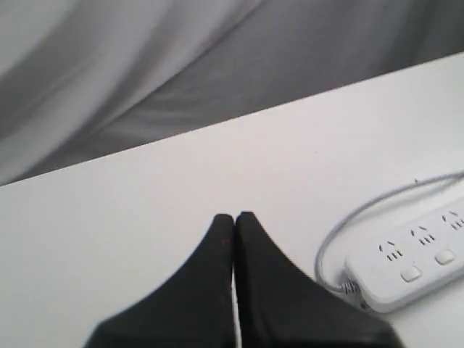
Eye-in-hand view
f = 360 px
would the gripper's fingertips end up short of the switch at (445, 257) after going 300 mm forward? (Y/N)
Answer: N
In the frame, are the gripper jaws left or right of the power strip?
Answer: left
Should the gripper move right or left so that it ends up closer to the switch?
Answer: right
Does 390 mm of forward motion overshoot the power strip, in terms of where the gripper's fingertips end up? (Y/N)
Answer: Y
